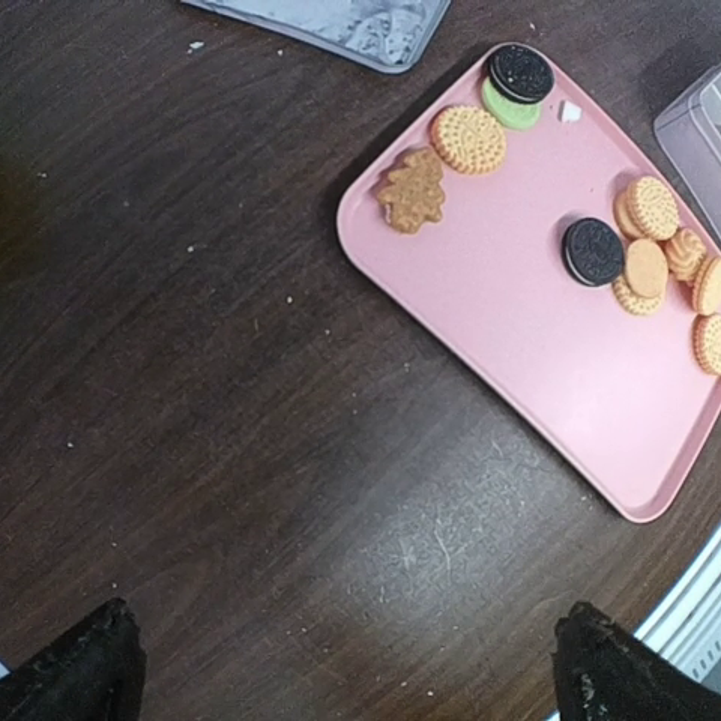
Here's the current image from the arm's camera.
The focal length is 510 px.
To avoid the tray at (609, 383), the gripper should sidestep left.
The gripper backs away from the black cookie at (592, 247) by moving to the left.
Sliding the tray at (609, 383) over to the black cookie would move it in the image in this vertical direction: up.
